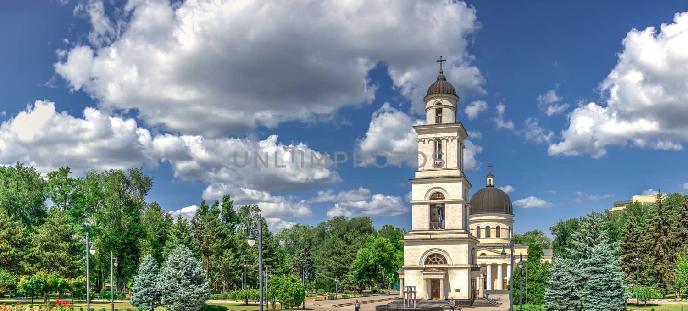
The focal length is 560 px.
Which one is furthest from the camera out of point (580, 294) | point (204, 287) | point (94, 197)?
point (94, 197)

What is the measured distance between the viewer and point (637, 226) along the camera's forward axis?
6594cm

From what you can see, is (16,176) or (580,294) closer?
(580,294)

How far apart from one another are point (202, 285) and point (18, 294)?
2754 cm

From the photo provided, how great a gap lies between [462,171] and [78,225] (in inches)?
1668

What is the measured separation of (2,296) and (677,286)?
63.0 meters

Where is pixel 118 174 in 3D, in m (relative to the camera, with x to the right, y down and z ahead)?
(-25.45, 2.14, 62.64)

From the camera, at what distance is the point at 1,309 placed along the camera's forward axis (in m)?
33.3

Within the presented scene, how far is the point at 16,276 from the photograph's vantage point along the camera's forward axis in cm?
4615

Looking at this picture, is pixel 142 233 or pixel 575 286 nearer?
pixel 575 286

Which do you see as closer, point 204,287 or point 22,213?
point 204,287

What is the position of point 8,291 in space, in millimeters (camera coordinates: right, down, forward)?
(-27514, 11097, 45395)

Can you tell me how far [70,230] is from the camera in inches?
2141

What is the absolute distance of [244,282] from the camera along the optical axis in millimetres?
68931

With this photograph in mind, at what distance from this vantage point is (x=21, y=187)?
59281mm

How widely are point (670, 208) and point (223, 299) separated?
53.0m

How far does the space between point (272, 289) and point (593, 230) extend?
28922 millimetres

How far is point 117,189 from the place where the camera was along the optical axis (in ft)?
202

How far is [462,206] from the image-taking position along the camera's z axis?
56467 millimetres

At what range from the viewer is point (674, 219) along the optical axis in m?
62.2

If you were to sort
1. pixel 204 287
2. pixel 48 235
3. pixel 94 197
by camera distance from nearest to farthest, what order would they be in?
pixel 204 287
pixel 48 235
pixel 94 197

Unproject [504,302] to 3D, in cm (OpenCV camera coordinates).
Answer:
(1770, 1628, 6184)

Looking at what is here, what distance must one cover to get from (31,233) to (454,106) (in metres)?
43.9
